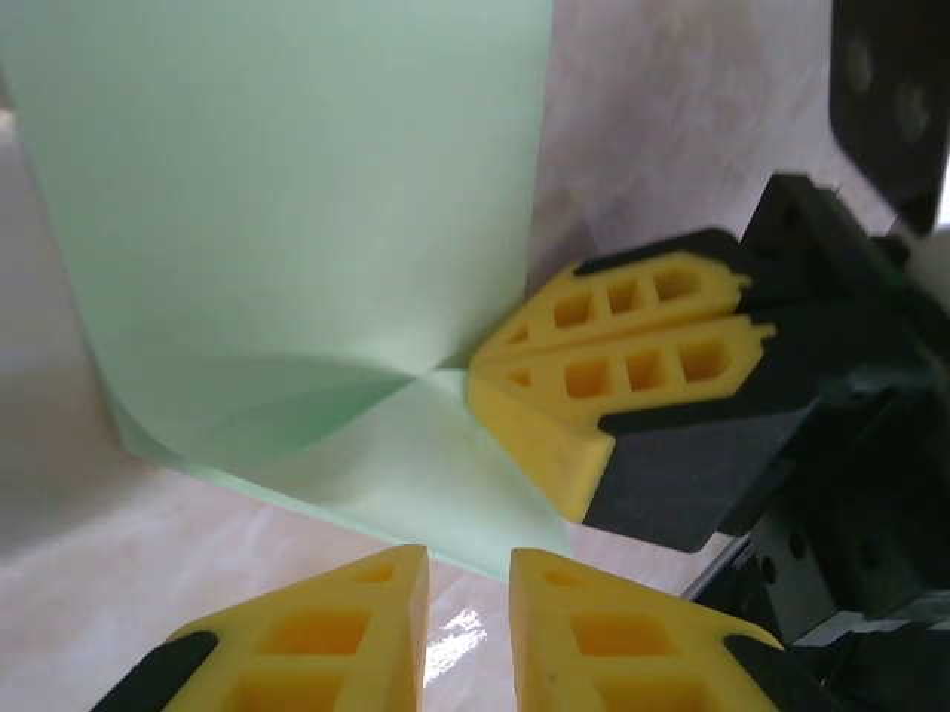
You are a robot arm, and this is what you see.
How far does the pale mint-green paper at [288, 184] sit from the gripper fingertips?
approx 71 mm

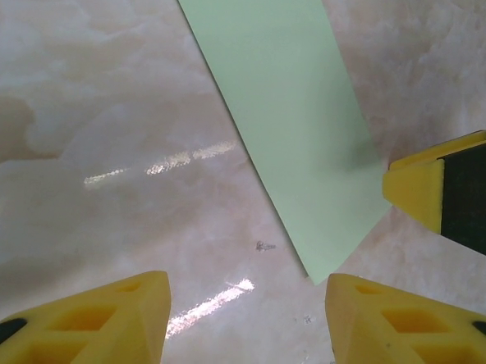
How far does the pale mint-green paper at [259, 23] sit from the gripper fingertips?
approx 138 mm

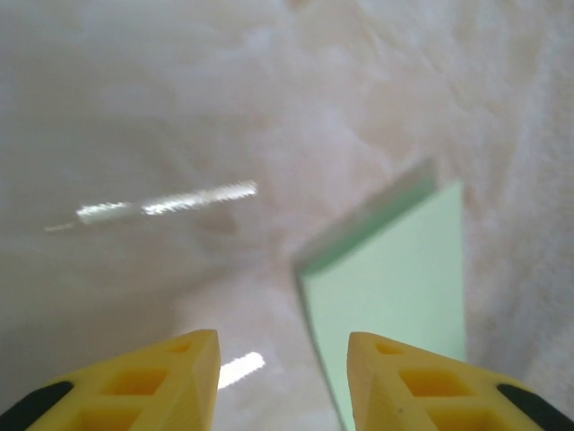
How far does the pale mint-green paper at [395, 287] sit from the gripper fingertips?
approx 86 mm

